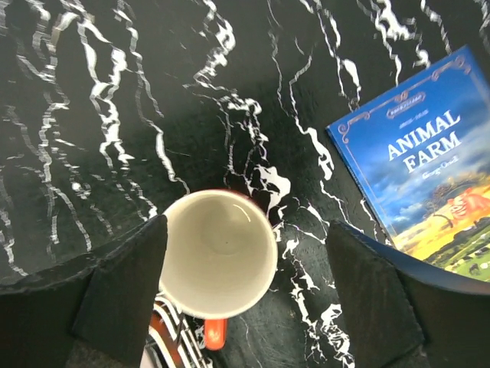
Poking the cup @ (220,264) so it drifts toward the blue book @ (414,147): right or left side, as the camera sees it?
=> left
Which direction, right or left, would the cup @ (220,264) need to go to end up on the other side of the blue book @ (414,147) as seen by the camera?
=> right
Moving your eyes downward from the top of the picture, which do you hit first: the cup @ (220,264) or the blue book @ (414,147)?
=> the blue book
